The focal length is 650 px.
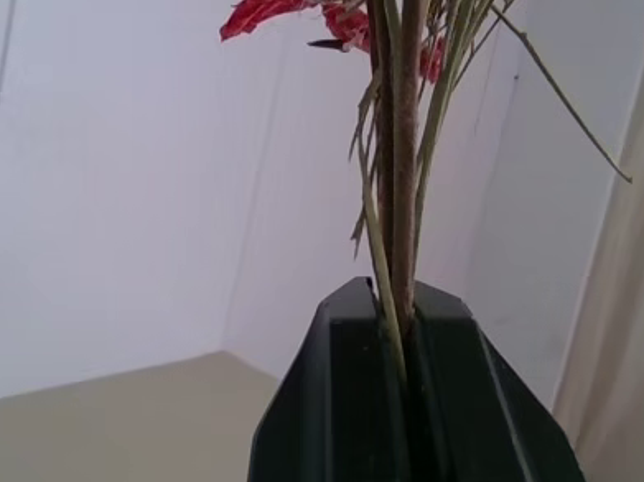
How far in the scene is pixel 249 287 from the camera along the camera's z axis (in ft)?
3.034

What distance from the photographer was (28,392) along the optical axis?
0.652m

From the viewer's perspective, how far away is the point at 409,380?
72 mm

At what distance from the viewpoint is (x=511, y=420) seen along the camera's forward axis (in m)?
0.066

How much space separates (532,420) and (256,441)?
2.9cm

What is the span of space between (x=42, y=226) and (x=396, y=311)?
0.604 m

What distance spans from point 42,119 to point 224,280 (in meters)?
0.354

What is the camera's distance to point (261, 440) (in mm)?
66

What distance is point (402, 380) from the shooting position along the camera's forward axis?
71 millimetres

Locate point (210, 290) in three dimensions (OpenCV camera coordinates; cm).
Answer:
(-14.8, 6.6, 85.7)

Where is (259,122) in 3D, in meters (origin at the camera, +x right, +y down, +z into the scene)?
(-0.081, -0.154, 0.847)

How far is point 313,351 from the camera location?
0.242 ft

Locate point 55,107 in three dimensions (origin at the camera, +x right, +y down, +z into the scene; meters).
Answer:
(-0.246, -0.123, 0.596)

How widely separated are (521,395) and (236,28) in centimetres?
9.1

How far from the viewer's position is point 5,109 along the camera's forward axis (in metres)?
0.557

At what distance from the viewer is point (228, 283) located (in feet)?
2.896
